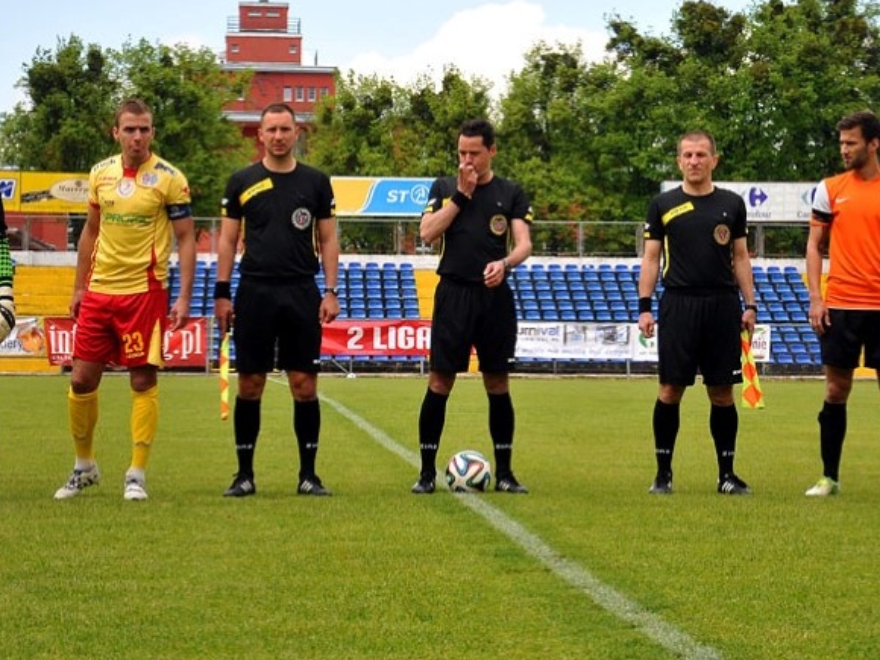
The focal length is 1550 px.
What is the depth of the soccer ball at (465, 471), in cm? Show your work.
Endpoints: (445, 472), (491, 472)
Physical size ~ 28.4 cm
Apparent size = 491 - 445 = 46 px
Distance = focal length * physical size / apparent size = 1550 * 28.4 / 46 = 957.0 cm
